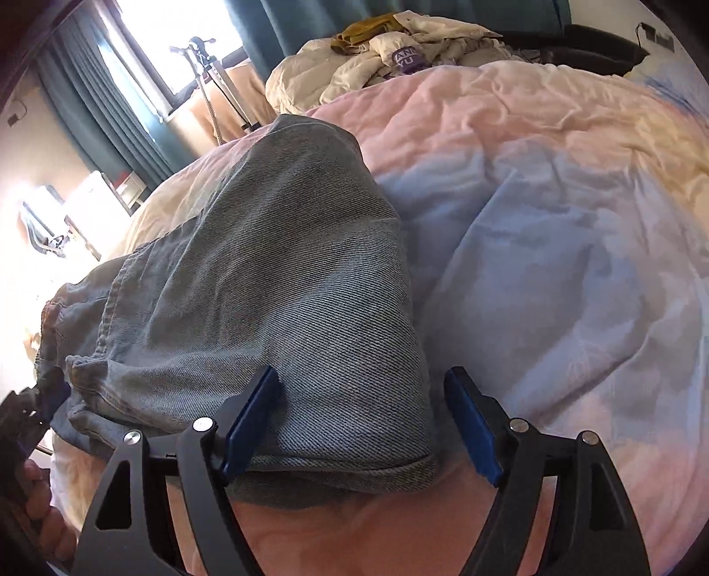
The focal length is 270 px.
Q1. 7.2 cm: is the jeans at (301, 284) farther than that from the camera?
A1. yes

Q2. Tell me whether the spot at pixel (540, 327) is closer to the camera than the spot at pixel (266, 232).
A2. yes

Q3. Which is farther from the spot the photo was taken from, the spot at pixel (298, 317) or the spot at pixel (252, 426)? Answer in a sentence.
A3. Comparing the spot at pixel (252, 426) and the spot at pixel (298, 317), the more distant object is the spot at pixel (298, 317).

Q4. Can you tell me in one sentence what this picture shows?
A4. A folded piece of grey-blue denim clothing lies on a pastel-coloured bed cover in front of an open gripper, with a bundled cream garment and teal curtains behind it.

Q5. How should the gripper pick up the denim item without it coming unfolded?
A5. Grip the folded layers together and lift slowly.

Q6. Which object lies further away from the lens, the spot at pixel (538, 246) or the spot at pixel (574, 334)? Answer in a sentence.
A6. Of the spot at pixel (538, 246) and the spot at pixel (574, 334), the more remote from the camera is the spot at pixel (538, 246).

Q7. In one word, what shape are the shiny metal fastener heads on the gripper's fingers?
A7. Round

